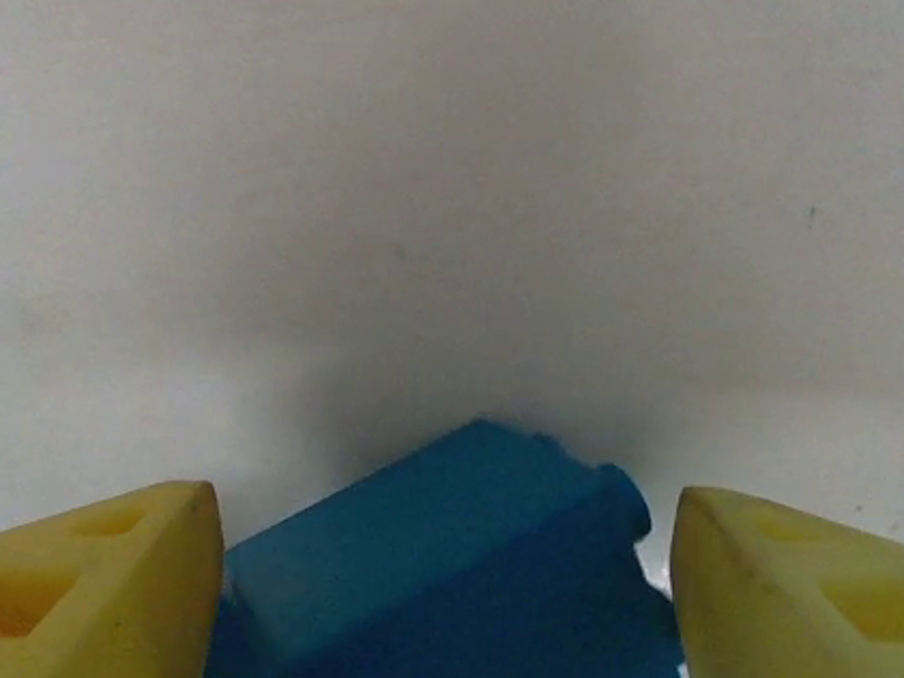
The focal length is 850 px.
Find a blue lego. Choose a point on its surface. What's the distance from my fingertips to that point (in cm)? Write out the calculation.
Where the fingertips would meet: at (450, 526), depth ≈ 9.4 cm
Blue lego: at (464, 612), depth ≈ 8.5 cm
Ahead = object depth - fingertip depth = 8.5 - 9.4 = -0.9 cm
Right of the fingertips ≈ 0.1 cm
Down from the fingertips ≈ 0.5 cm
Total distance = sqrt(ahead^2 + right^2 + down^2) = sqrt((-0.9)^2 + 0.1^2 + 0.5^2) = 1.0 cm
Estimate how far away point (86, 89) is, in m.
0.11
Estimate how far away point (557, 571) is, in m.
0.09
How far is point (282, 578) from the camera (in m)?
0.09
